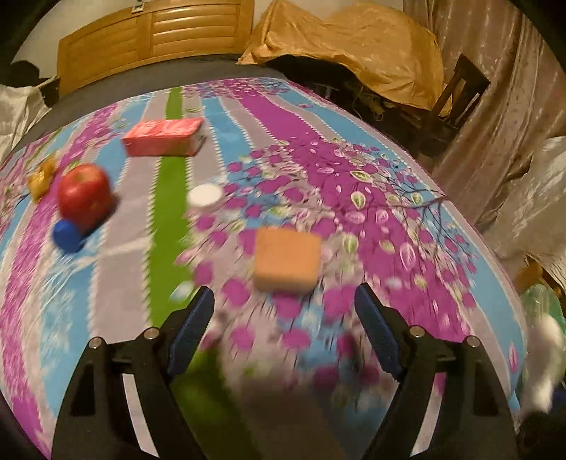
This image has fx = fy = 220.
the orange sponge block grip opening:
4.6 cm.
closest to lens, the red packet or the orange sponge block:
The orange sponge block.
the white cap depth:
21.1 cm.
